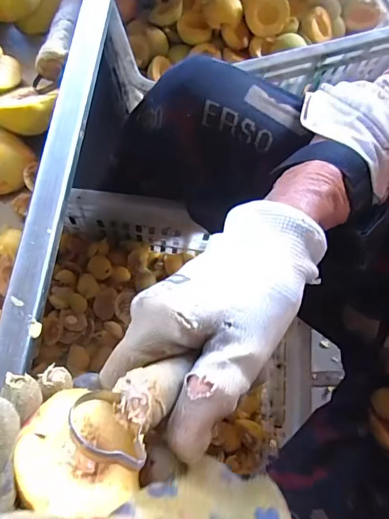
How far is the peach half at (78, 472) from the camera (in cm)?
18.3
